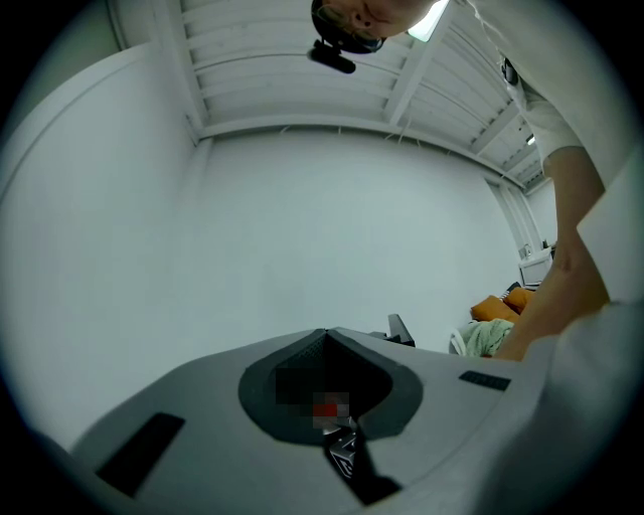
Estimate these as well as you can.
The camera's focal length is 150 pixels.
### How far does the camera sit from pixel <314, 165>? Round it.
around 112 centimeters

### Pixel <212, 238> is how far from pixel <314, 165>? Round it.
around 93 centimeters

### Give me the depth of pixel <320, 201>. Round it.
around 103 centimeters

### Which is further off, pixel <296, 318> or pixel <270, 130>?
pixel <270, 130>

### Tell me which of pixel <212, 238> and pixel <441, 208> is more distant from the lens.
pixel <441, 208>

